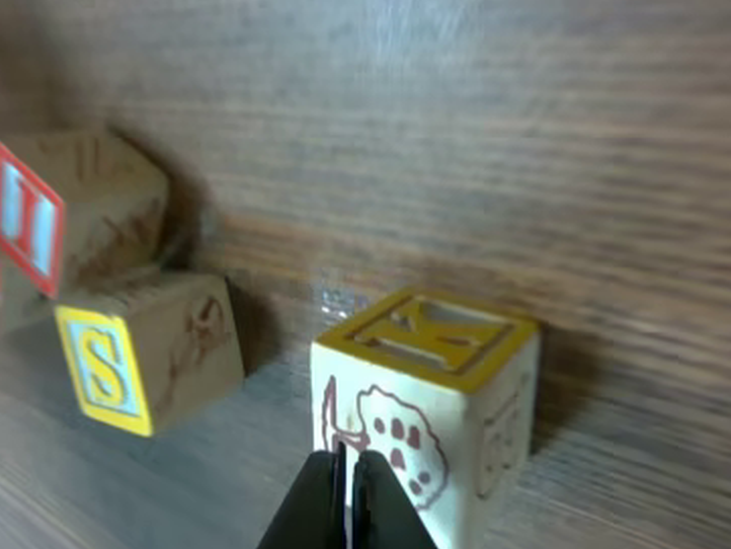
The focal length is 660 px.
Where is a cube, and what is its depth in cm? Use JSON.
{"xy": [424, 367], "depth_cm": 10.2}
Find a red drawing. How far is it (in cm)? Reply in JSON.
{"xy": [401, 436], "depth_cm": 10.3}
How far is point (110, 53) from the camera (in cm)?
16.8
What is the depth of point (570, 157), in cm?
10.5
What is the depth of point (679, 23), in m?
0.091
